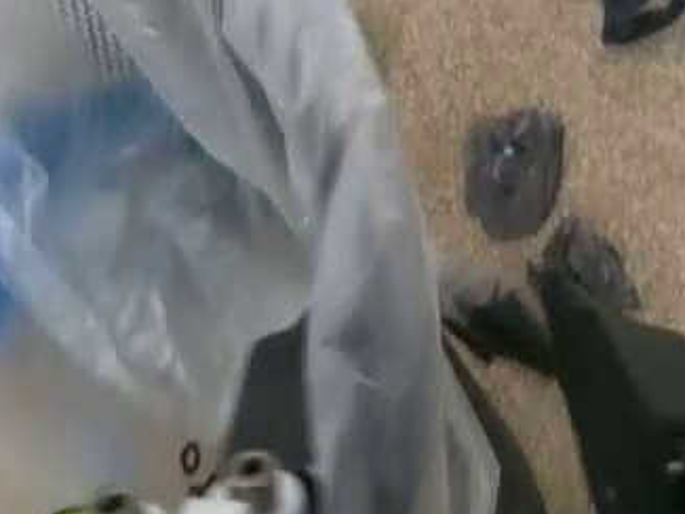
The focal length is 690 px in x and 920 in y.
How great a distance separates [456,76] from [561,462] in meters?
0.187

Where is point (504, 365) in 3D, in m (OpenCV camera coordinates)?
(0.088, 0.044, 0.362)

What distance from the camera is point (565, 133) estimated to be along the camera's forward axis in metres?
0.382

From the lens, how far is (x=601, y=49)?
385 millimetres

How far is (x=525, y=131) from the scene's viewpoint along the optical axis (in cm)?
39.3

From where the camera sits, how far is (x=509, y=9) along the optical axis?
1.371 feet

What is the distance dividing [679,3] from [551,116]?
3.23 inches

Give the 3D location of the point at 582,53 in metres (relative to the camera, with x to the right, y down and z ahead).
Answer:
(0.138, -0.087, 0.390)

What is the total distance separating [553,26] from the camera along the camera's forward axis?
0.402 meters

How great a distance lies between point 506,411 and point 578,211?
0.299 ft

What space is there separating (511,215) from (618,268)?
0.210ft

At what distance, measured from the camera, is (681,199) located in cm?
34.5

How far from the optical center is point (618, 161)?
364 millimetres

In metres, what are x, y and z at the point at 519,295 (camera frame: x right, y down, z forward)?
(0.097, 0.016, 0.369)

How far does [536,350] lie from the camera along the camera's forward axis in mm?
357

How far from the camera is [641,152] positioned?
360mm

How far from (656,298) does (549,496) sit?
0.306ft
